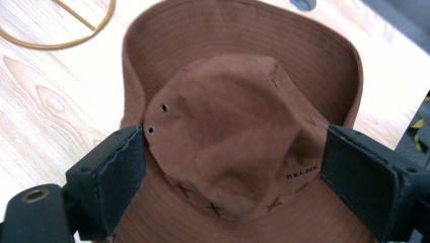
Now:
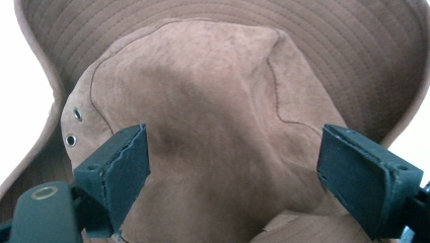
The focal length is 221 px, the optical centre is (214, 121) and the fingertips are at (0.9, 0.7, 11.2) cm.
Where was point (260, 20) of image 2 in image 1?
[260, 54]
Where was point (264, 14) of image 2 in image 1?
[259, 51]
